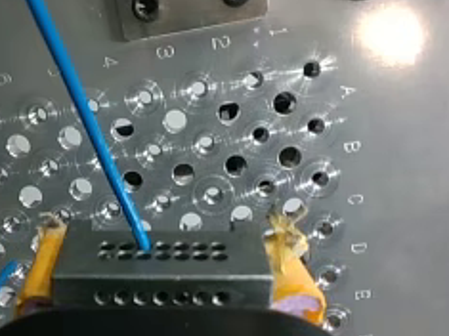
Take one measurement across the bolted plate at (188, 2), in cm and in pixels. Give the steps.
Real span ≈ 5.4 cm
Edge pixels: (113, 10), (266, 10)
Apparent span = 266 - 113 = 153 px
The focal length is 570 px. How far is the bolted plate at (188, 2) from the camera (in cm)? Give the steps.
Depth = focal length * real span / apparent span = 570 * 5.4 / 153 = 20.1 cm
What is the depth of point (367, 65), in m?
0.217
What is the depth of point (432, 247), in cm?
24.3
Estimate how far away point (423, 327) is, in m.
0.254
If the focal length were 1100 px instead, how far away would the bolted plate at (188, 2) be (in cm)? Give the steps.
Depth = focal length * real span / apparent span = 1100 * 5.4 / 153 = 38.8 cm
